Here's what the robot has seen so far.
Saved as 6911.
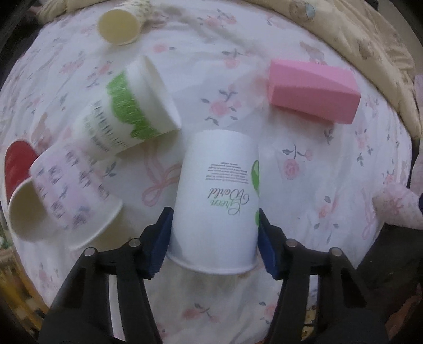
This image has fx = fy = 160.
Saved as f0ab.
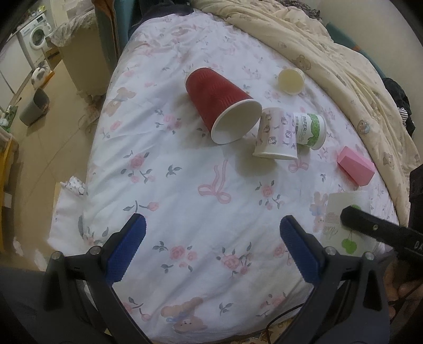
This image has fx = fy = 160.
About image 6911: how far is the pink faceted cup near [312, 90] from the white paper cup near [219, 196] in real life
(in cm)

13.2 centimeters

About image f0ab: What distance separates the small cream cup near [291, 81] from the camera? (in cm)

33.3 centimeters

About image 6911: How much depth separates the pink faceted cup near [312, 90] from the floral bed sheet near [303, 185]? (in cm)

3.6 centimeters

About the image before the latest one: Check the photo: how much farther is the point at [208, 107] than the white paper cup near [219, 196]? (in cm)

7.3 centimeters

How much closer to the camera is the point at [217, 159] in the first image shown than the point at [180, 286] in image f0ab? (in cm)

6.4 centimeters

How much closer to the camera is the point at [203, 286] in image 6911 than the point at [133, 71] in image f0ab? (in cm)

12.0 centimeters

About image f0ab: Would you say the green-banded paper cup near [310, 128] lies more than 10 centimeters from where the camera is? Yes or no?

yes

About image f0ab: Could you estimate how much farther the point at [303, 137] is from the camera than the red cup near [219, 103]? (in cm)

5.7 centimeters

